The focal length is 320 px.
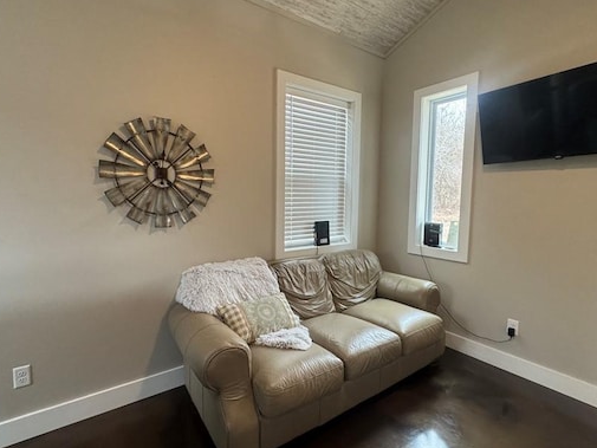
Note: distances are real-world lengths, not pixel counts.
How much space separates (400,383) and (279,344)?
112 cm

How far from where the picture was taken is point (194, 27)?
216 centimetres

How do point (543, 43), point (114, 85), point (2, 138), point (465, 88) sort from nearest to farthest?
point (2, 138)
point (114, 85)
point (543, 43)
point (465, 88)

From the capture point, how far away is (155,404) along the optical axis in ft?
6.82

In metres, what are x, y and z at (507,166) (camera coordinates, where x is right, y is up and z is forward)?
(1.62, 0.45, 2.55)

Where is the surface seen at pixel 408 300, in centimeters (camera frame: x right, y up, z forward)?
(93, -65, 274)

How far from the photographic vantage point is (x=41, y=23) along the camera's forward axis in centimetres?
166

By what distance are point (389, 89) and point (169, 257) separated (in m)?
2.71

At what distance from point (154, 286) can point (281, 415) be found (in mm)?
1175

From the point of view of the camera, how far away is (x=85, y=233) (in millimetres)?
1857

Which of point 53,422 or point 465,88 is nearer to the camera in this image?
point 53,422

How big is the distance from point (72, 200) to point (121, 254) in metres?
0.43

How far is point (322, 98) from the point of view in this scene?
9.74 feet

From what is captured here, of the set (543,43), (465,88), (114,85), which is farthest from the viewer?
(465,88)

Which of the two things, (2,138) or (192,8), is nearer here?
(2,138)

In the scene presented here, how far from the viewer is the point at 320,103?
9.77 feet

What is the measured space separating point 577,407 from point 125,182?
329cm

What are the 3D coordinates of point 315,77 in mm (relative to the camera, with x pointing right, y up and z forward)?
(141, 1305, 2835)

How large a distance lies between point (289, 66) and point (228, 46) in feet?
1.80

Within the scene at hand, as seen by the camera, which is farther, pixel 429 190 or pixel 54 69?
pixel 429 190

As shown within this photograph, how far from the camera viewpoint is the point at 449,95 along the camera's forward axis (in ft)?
9.57

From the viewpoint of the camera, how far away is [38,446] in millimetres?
1692

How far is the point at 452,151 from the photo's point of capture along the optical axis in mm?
2968
